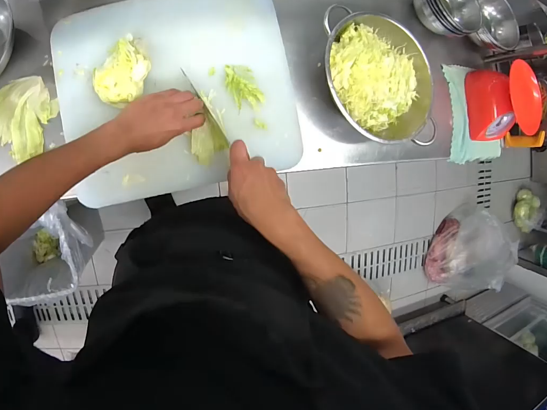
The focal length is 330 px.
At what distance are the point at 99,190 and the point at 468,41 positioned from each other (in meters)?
0.93

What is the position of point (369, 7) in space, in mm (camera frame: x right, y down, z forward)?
(233, -435, 621)

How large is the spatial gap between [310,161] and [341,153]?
0.07 m

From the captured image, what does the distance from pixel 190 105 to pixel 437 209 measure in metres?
1.71

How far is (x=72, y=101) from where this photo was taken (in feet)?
1.45

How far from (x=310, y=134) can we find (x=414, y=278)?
154.6cm

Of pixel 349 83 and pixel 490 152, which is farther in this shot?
pixel 490 152

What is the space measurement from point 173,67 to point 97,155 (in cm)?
20.4

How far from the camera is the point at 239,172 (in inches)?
17.54

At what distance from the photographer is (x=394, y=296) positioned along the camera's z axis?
5.815 feet

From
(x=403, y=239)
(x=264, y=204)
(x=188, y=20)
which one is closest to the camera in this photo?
(x=264, y=204)

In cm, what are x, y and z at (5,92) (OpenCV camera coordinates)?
(-45.4, -20.0, 40.4)

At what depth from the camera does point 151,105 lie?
1.330 ft

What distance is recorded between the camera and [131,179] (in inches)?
19.20

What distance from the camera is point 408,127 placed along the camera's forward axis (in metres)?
0.62

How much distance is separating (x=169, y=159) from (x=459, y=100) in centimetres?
67.3

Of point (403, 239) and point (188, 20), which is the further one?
point (403, 239)

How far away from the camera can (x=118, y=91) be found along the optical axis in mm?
424

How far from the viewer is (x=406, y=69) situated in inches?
21.49

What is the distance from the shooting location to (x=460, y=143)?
27.47 inches

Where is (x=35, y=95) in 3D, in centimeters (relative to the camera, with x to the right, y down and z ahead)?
(-40.3, -19.4, 43.9)

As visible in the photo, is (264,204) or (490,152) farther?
(490,152)

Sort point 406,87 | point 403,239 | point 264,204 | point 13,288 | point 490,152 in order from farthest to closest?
1. point 403,239
2. point 13,288
3. point 490,152
4. point 406,87
5. point 264,204
